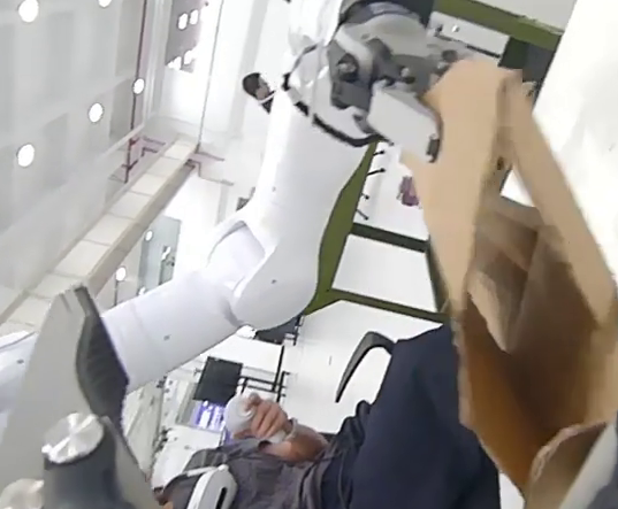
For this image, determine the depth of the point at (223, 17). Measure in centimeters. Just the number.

725

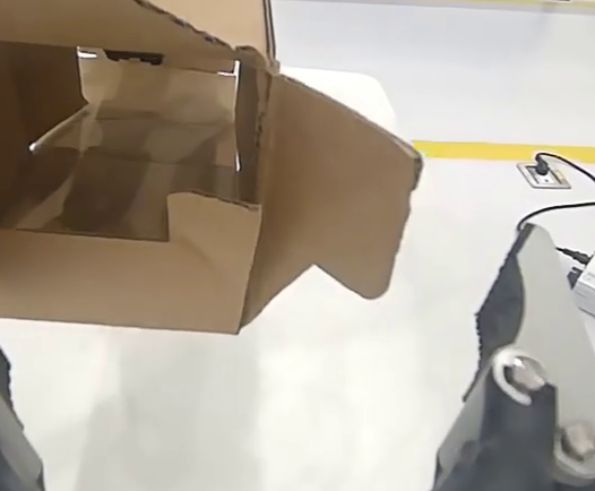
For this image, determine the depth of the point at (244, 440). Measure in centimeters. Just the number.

29

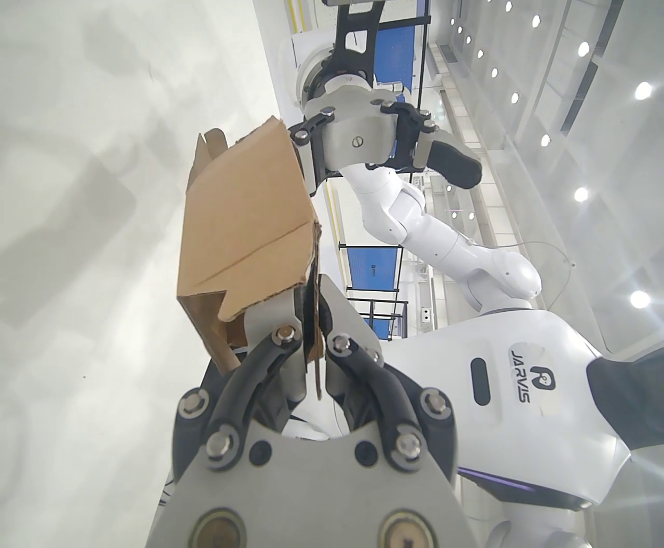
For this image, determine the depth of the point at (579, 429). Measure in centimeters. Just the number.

29

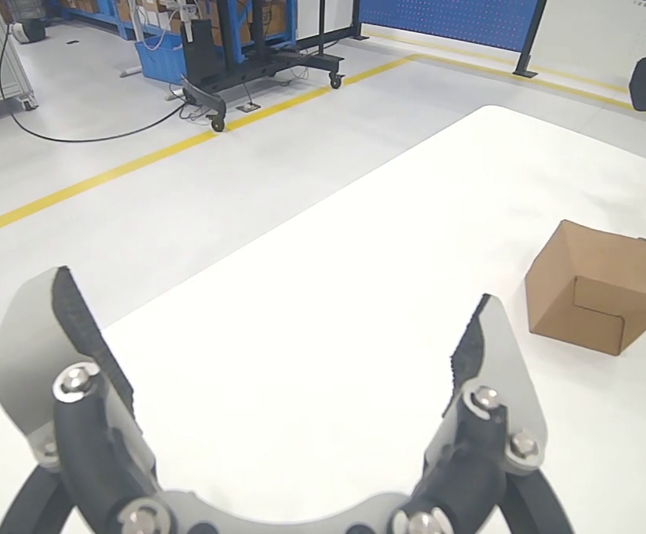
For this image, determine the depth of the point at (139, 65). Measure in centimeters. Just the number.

284

